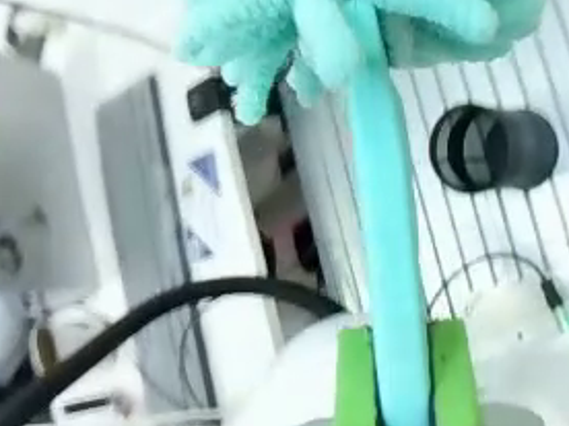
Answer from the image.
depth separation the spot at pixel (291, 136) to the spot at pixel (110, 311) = 127 mm
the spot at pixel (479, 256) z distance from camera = 605 mm
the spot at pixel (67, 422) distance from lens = 1010 mm
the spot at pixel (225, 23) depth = 129 mm
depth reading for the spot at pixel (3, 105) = 882 mm
